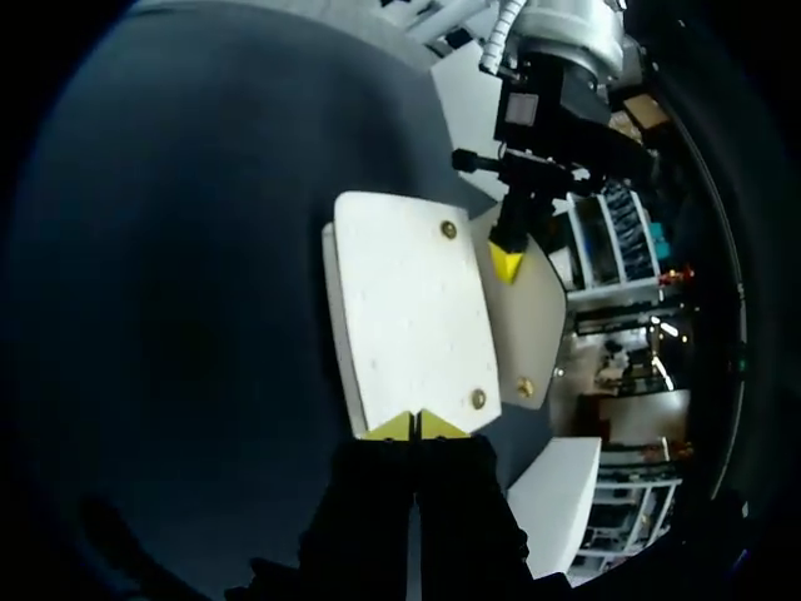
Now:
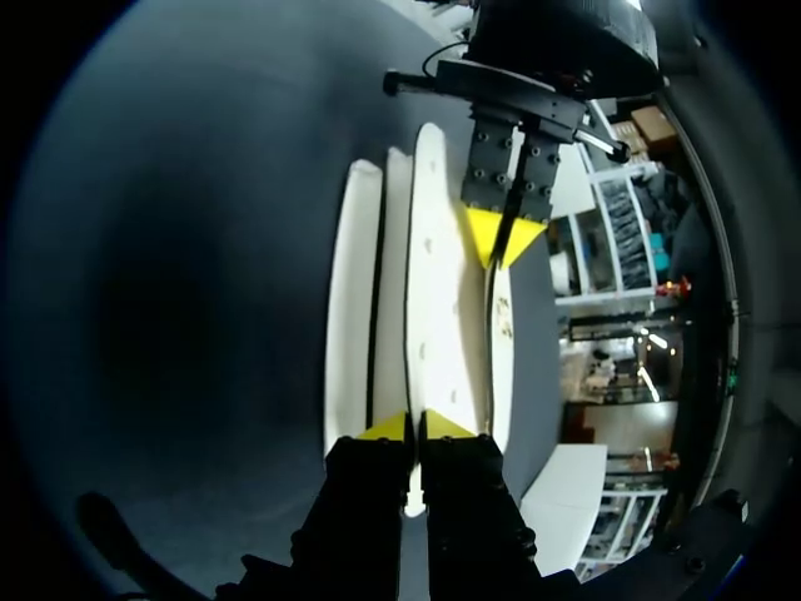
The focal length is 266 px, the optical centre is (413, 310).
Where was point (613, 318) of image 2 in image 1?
[623, 309]
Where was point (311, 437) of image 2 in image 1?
[295, 422]
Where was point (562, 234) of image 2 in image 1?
[563, 230]
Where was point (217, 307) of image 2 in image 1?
[230, 339]
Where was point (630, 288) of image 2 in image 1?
[632, 279]
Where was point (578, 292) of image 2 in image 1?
[582, 286]
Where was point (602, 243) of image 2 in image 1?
[606, 235]
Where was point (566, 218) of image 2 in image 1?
[566, 214]
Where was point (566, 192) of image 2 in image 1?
hidden
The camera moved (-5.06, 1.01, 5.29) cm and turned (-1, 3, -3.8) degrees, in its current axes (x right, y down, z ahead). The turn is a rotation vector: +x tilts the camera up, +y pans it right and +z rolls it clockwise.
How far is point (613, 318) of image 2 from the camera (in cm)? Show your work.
Same point in image 1: (623, 309)
Lens distortion: too large to triangulate
Estimated depth: about 214.3 cm
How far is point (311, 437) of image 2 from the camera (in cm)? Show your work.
Same point in image 1: (295, 422)
Lens distortion: too large to triangulate
Estimated depth: about 11.8 cm
